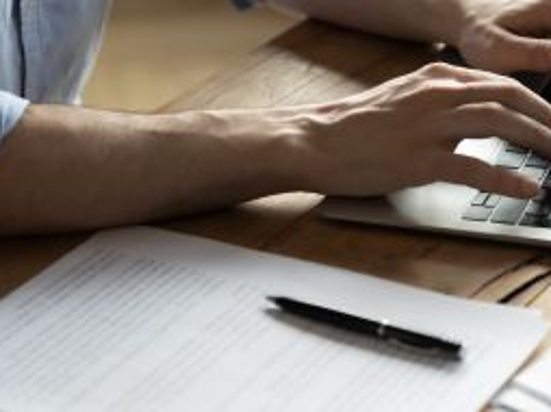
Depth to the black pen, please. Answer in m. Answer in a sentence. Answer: The black pen lies at roughly 1.46m from the camera.
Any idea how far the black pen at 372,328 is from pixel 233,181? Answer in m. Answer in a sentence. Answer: The black pen at 372,328 and pixel 233,181 sit about 0.19m from each other.
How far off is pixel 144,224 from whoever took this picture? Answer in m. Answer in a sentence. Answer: Judging by eye, pixel 144,224 is 1.59m from the camera.
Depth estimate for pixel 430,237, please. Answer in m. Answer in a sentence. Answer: The estimated depth of pixel 430,237 from the camera is 1.57m.
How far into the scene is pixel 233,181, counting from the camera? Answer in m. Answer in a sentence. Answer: The camera is separated from pixel 233,181 by 1.59m.
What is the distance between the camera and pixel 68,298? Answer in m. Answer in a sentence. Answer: Pixel 68,298 lies at roughly 1.50m from the camera.
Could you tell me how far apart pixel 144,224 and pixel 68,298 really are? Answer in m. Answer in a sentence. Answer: Pixel 144,224 and pixel 68,298 are 0.10m apart.
